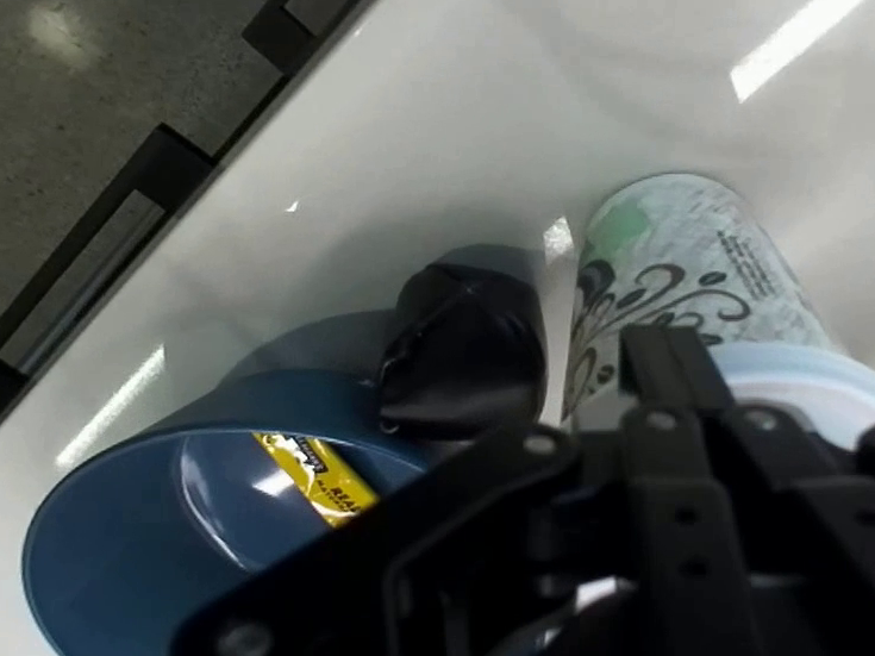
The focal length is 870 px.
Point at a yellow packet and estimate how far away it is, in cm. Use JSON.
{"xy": [320, 472], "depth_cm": 32.8}
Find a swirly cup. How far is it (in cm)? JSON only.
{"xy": [680, 267], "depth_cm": 22.4}
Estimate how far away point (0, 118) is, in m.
1.132
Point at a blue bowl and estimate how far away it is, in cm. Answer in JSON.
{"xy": [177, 511], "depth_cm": 34.4}
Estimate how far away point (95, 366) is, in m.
0.319
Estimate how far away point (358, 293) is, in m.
0.299
